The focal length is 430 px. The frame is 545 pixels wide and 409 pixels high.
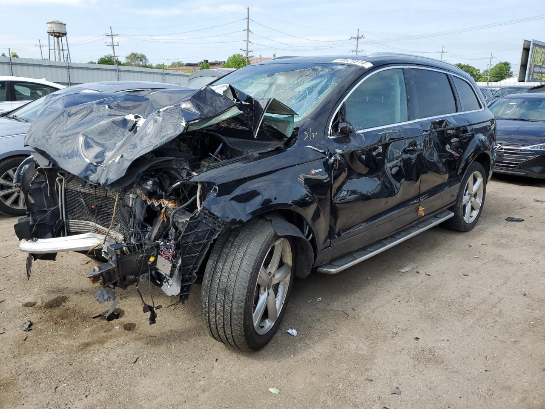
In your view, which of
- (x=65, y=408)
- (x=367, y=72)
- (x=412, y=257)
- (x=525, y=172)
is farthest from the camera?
(x=525, y=172)

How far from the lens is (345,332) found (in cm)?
317

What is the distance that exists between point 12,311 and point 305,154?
8.39 ft

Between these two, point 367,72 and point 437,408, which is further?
point 367,72

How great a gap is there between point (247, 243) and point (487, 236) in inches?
151

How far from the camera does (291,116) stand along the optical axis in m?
2.98

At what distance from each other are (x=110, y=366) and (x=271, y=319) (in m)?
1.07

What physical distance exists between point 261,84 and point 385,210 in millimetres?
1578

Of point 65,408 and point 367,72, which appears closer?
point 65,408

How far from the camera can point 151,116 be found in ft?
9.27

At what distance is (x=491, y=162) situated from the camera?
5430mm

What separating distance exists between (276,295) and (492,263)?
105 inches

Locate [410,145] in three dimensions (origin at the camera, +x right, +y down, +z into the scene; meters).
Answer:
(1.23, -0.53, 3.88)

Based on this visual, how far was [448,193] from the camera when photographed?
471cm

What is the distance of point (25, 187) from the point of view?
3.40 metres

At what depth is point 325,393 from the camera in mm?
2562

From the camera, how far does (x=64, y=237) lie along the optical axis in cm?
308

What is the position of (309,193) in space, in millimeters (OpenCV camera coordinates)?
(255, -77, 2967)

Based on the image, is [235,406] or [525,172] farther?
[525,172]

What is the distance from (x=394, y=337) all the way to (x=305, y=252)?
0.89m

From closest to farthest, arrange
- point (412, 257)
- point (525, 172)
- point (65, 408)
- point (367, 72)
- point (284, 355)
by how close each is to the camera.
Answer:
point (65, 408)
point (284, 355)
point (367, 72)
point (412, 257)
point (525, 172)

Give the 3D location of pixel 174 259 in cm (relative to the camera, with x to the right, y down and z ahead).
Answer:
(-59, 33, 259)

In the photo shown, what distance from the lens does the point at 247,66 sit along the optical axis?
4504 mm
